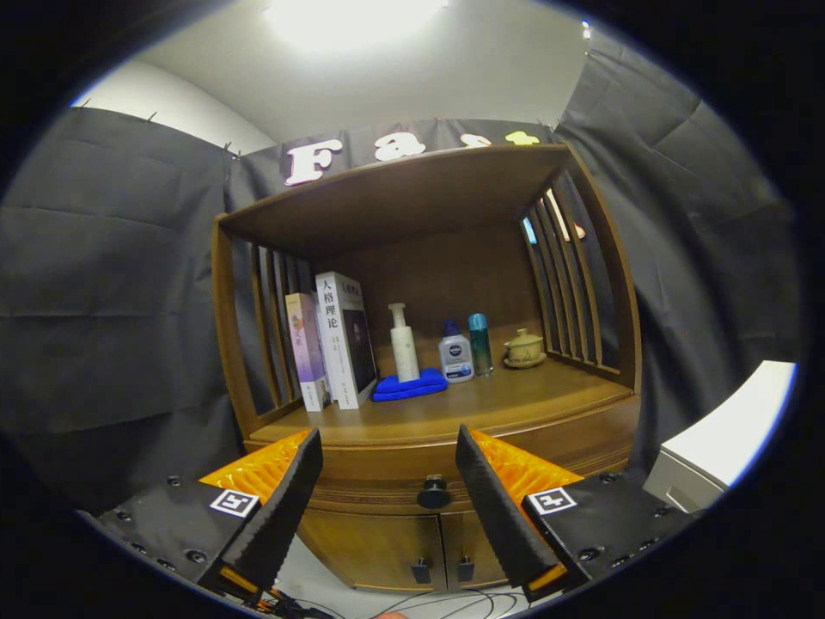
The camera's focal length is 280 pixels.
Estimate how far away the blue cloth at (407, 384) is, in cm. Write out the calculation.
Real size ≈ 13.5 cm
Endpoints: (375, 391), (443, 378)
Apparent size = √((443 - 375)² + (391 - 378)²) = 69 px
Distance = focal length × real size / apparent size = 280 × 13.5 / 69 = 54.8 cm
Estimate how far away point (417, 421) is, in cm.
38.0
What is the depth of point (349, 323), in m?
0.545
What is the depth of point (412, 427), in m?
0.359
